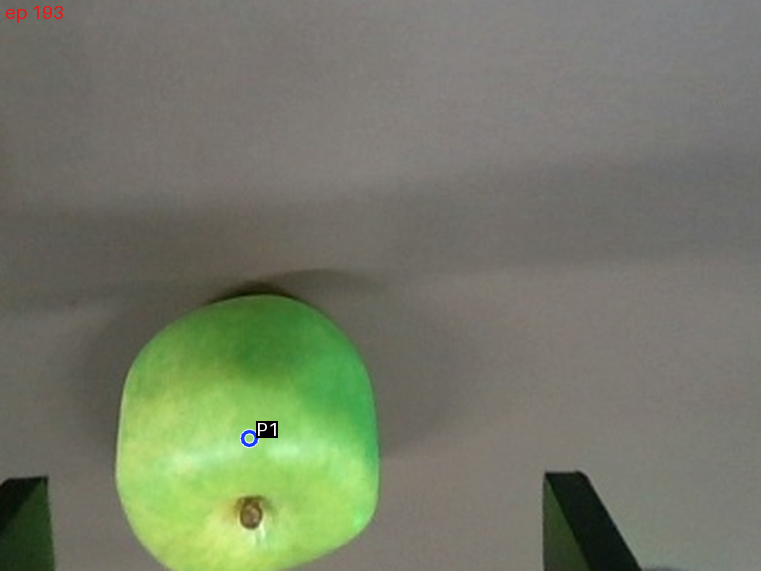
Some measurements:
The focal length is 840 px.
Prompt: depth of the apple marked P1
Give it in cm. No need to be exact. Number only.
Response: 22

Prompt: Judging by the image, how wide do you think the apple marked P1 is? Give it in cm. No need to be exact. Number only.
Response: 8

